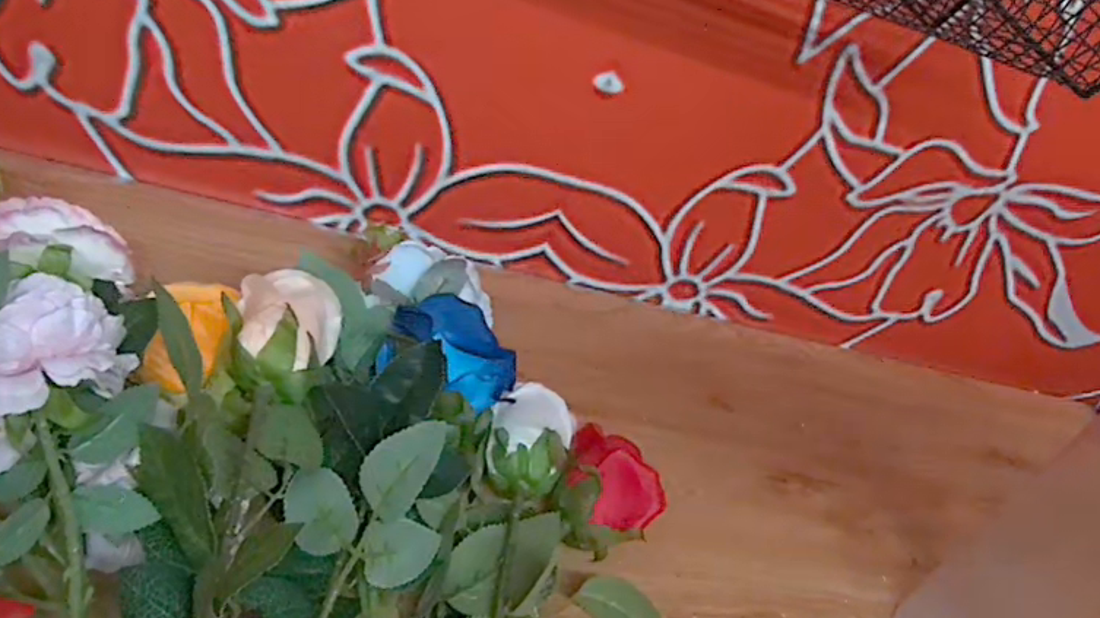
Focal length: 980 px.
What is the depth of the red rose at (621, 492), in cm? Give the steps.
Actual span: about 5.9 cm
Endpoints: (587, 425), (641, 529)
Apparent span = sqrt((641 - 587)^2 + (529 - 425)^2) = 117 px
Distance from the camera = focal length * actual span / apparent span = 980 * 5.9 / 117 = 49.4 cm
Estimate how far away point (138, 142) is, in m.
0.612
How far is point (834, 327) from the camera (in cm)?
80.7
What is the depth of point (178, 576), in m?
0.392
